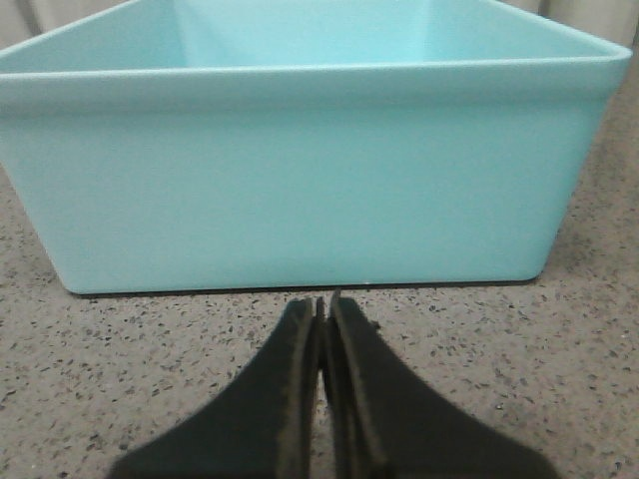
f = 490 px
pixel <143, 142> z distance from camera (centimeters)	17.6
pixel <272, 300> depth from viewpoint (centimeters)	21.6
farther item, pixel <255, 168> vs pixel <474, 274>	pixel <474, 274>
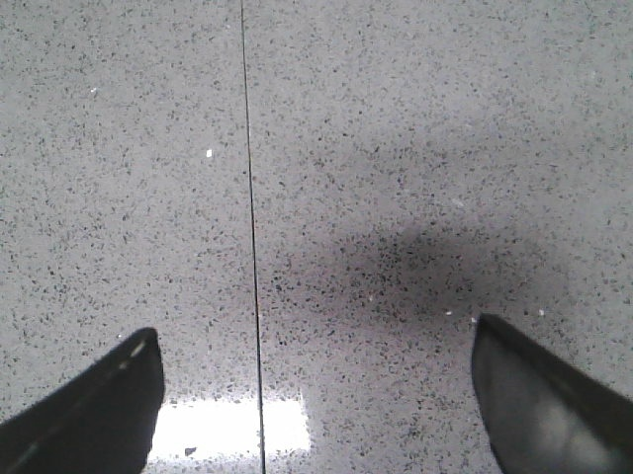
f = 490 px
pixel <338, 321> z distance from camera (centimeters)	28.5
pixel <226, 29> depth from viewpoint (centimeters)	31.9
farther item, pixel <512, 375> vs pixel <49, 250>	pixel <49, 250>
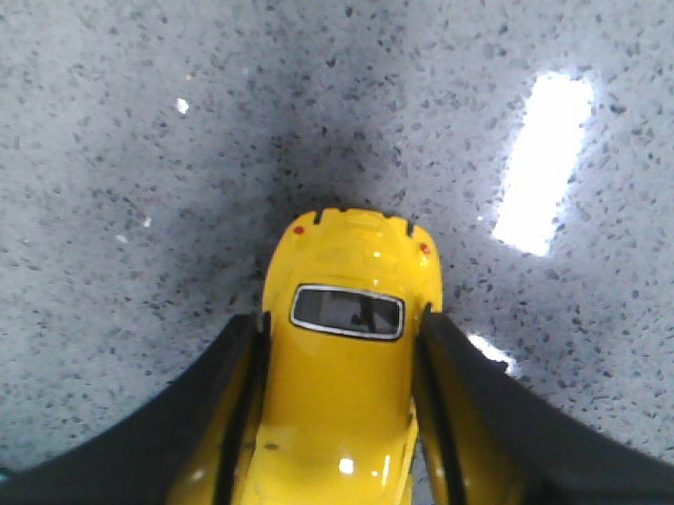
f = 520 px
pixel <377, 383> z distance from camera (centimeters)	11.2
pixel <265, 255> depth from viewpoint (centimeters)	15.5
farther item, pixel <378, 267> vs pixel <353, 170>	pixel <353, 170>
